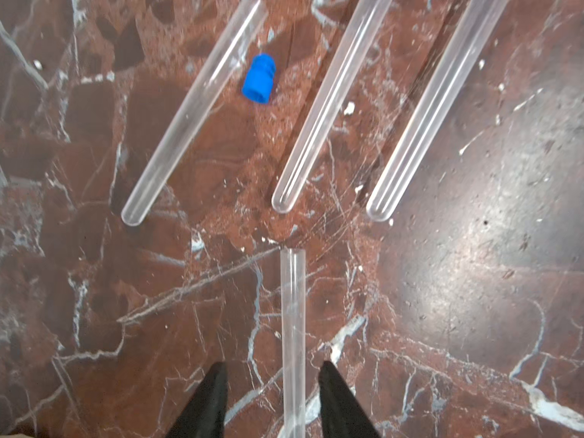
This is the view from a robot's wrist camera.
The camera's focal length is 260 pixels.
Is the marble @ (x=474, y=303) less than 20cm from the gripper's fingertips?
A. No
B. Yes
B.
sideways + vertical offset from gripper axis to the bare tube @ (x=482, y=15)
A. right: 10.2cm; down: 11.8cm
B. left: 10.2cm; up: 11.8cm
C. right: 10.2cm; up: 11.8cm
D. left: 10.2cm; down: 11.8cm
C.
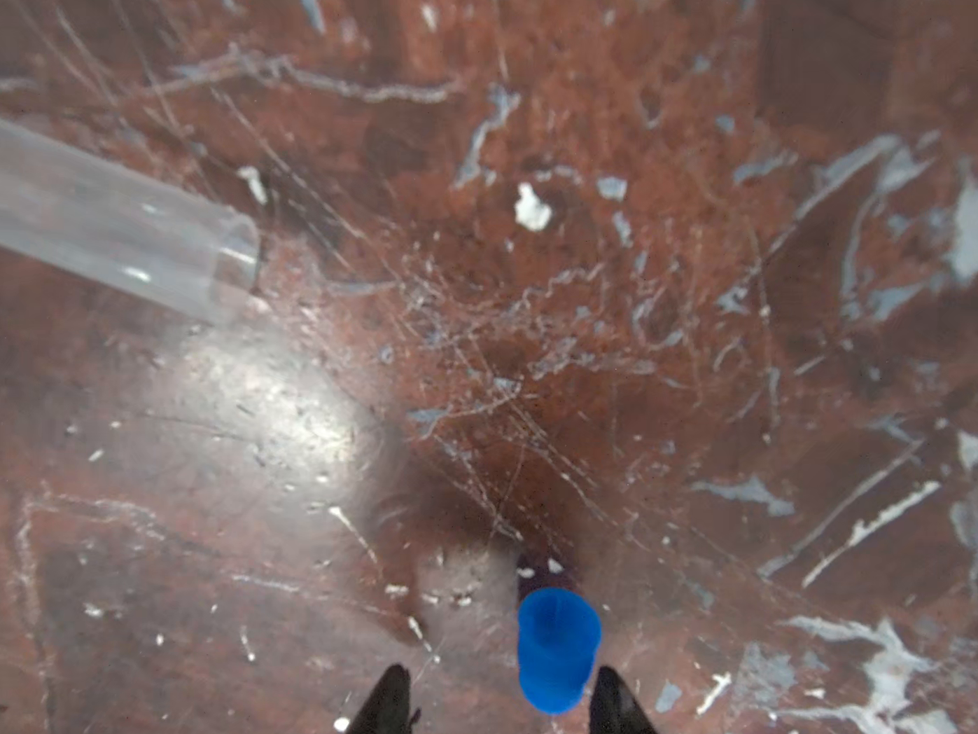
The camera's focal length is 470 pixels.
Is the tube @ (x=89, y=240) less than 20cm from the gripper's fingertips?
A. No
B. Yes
B.
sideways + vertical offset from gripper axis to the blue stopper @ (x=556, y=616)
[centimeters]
right: 1.1cm; up: 1.2cm
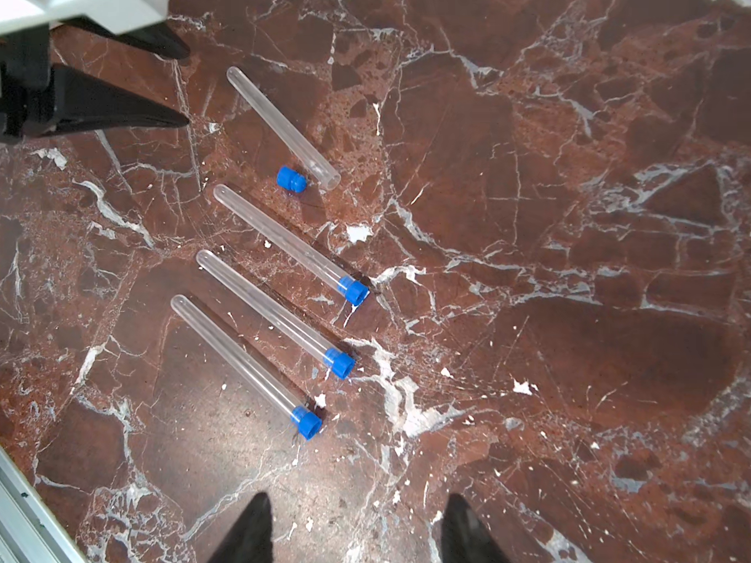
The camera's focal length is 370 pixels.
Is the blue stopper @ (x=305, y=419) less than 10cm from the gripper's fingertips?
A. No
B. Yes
A.
